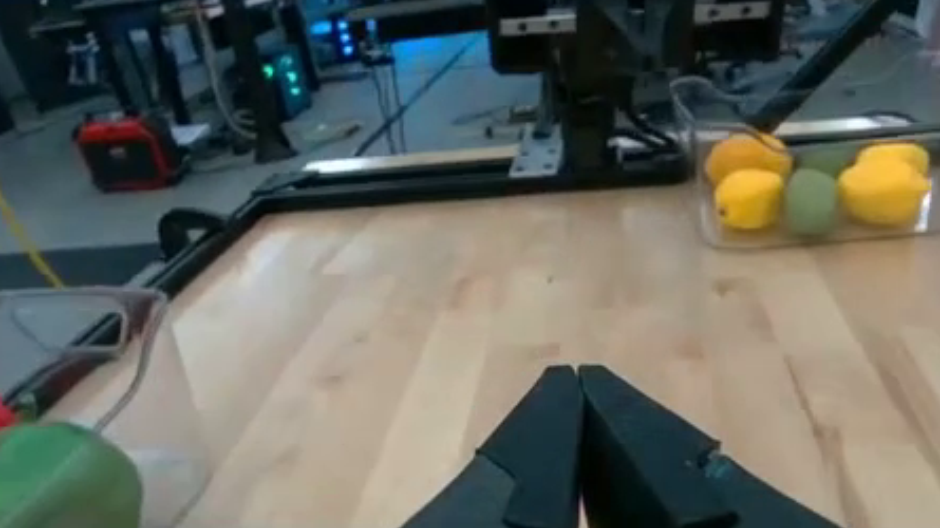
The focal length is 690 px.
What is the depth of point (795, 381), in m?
0.40
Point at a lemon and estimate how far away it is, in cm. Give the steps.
Pixel: (750, 186)
Endpoints: (715, 199), (780, 199)
Size in pixels = 780 - 715 = 65 px
Physical size: about 5.3 cm
Depth = focal length * physical size / size in pixels = 690 * 5.3 / 65 = 56.3 cm
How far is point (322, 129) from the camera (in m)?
4.23
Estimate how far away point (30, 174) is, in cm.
454.1
